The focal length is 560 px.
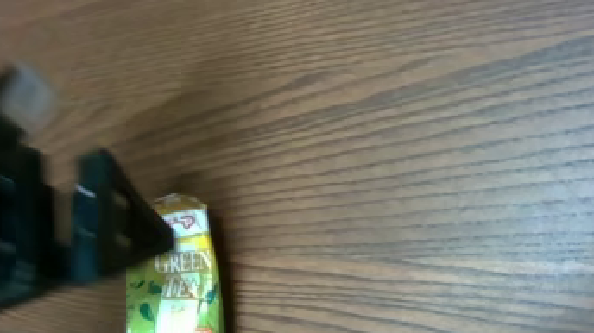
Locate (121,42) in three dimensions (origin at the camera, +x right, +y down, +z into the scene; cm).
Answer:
(-14.2, -10.0, 46.1)

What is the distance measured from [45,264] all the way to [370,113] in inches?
8.06

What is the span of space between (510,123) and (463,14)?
0.072 metres

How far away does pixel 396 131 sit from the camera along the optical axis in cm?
34.1

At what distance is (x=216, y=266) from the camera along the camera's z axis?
0.381m

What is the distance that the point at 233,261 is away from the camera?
1.233ft

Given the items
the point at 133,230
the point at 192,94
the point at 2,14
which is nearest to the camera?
the point at 133,230

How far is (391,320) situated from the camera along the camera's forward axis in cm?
32.1

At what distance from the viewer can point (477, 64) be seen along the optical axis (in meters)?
0.327

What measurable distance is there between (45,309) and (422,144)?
1.087 feet

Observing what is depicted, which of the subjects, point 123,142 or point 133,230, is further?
point 123,142

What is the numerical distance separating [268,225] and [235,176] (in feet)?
0.142

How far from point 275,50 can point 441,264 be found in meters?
0.182

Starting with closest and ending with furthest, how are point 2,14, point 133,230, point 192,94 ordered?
point 133,230, point 192,94, point 2,14

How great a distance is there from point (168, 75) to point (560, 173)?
0.282 meters

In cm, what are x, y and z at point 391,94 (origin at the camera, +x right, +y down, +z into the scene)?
(5.7, -4.3, 34.7)

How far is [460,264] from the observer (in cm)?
31.0

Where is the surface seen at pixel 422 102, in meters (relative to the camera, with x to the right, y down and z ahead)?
(0.074, -0.037, 0.338)

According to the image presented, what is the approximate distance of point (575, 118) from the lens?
11.72 inches

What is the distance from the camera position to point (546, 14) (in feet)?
1.033

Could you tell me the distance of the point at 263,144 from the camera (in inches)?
15.04

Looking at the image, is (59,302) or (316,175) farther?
(59,302)
